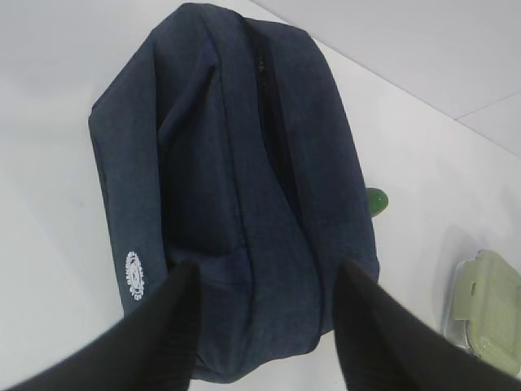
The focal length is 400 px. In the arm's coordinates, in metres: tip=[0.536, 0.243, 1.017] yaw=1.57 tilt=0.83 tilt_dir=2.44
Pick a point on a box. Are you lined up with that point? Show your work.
Box: pixel (488, 313)
Where the gripper would land if lowered straight down: (100, 285)
Gap right in the image ≈ 0.392 m
Gap up in the image ≈ -0.025 m
Image right, in the arm's axes = (cos(yaw), sin(yaw)) = (cos(1.57), sin(1.57)) = (0.001, 1.000)
Image up, in the arm's axes = (-sin(yaw), cos(yaw)) = (-1.000, 0.001)
Move = gap right × image right + gap up × image up = 0.392 × (0.001, 1.000) + (-0.025) × (-1.000, 0.001) = (0.025, 0.392) m
New position = tip + move = (0.536, 0.243) + (0.025, 0.392) = (0.561, 0.635) m
Length of the move = √(0.025² + 0.392²) = 0.393 m
Lined up (within 0.02 m)? 0.393 ≥ 0.02, so no
